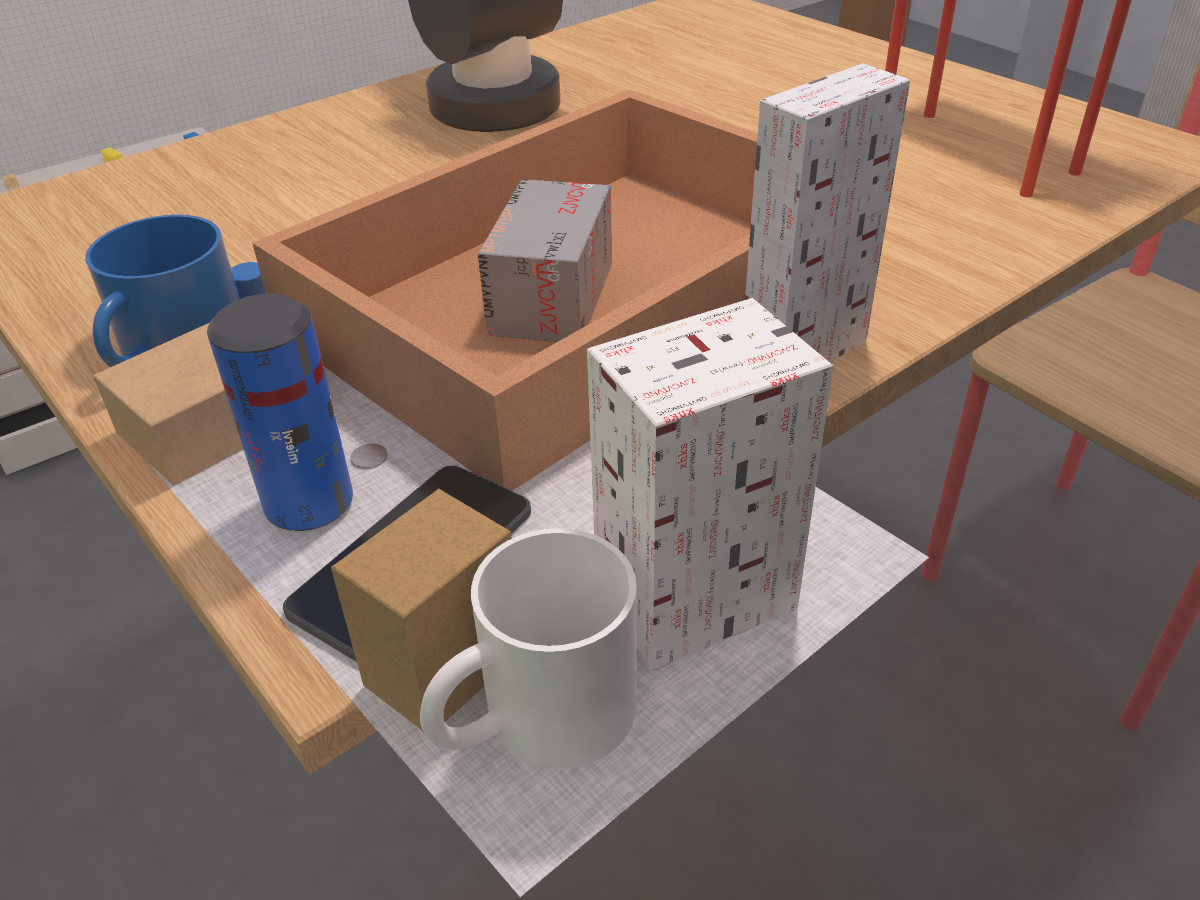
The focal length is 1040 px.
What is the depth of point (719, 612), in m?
0.522
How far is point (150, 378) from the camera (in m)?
0.648
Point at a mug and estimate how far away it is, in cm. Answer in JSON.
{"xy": [541, 683], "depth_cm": 44.3}
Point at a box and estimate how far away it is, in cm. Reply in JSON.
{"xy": [824, 203], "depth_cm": 63.0}
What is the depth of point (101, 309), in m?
0.678
